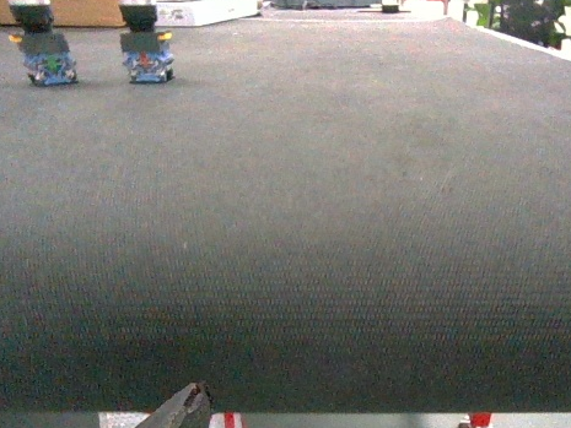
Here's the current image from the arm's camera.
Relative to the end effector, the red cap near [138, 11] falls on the left.
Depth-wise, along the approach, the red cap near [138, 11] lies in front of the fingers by 35 centimetres.
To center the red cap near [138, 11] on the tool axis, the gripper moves 18 centimetres left and 6 centimetres up.
